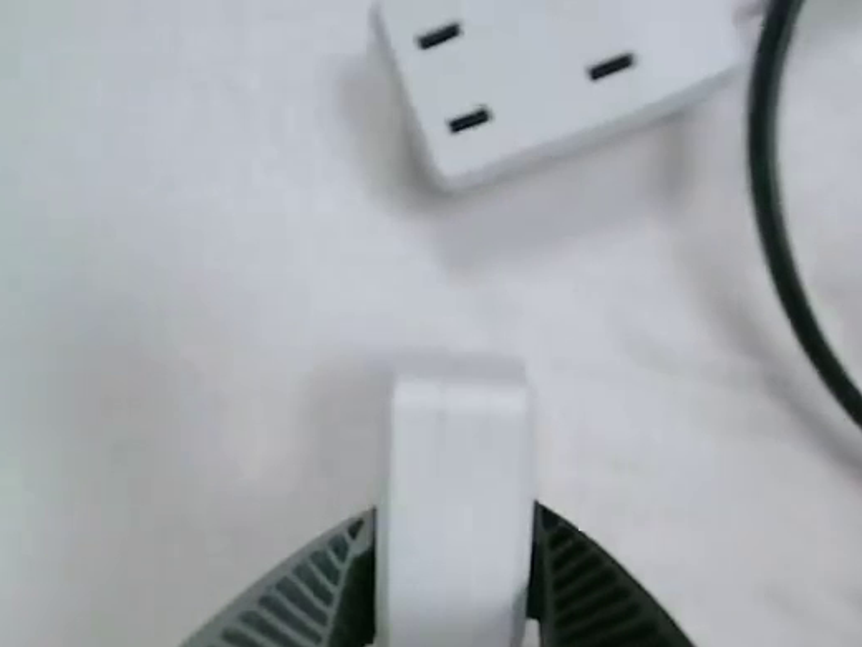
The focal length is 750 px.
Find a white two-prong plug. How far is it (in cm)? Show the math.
Position in the image: (450, 531)
Edges: (377, 537), (529, 547)
Apparent size = sqrt((529 - 377)**2 + (547 - 537)**2) = 152 px
True size ~ 2.2 cm
Distance from the camera = focal length * true size / apparent size = 750 * 2.2 / 152 = 10.9 cm
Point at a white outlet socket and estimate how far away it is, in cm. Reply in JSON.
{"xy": [554, 75], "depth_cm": 10.6}
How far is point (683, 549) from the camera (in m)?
0.123
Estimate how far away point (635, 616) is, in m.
0.098
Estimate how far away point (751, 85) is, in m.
0.106
